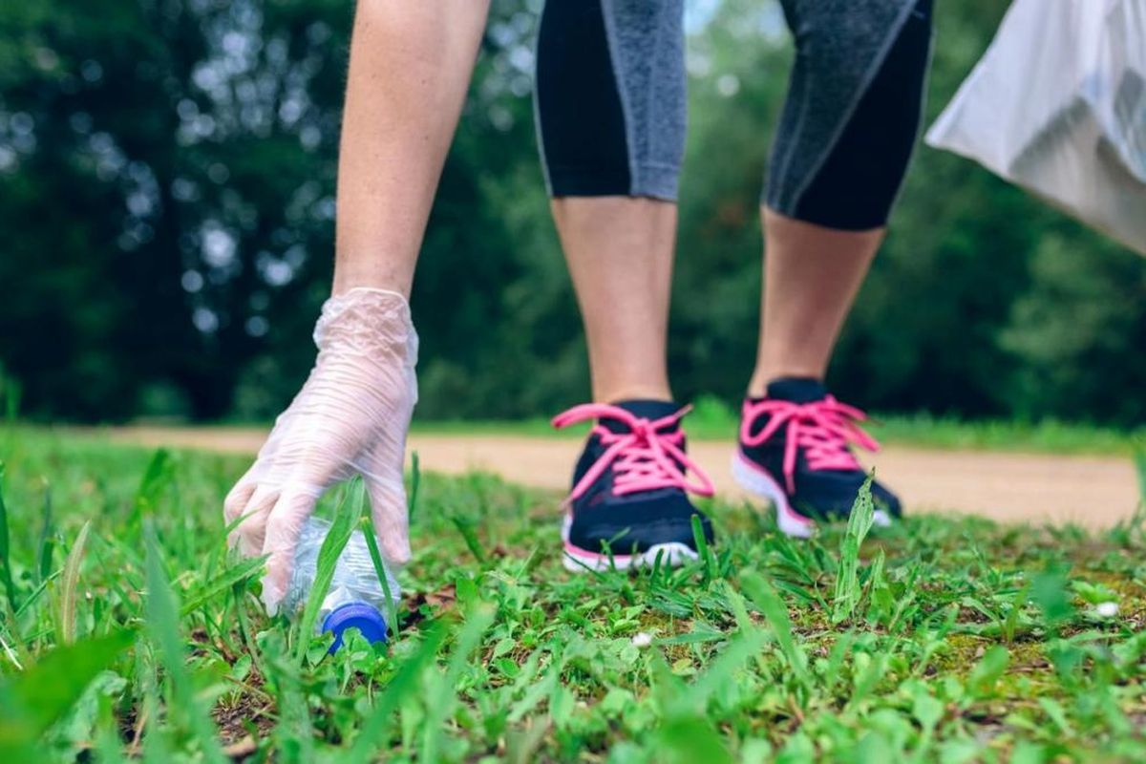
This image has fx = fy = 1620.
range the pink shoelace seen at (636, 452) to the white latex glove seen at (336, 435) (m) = 0.267
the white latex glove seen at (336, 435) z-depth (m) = 0.949
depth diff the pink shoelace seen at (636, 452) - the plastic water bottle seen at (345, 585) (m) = 0.217
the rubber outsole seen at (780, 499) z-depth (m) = 1.297
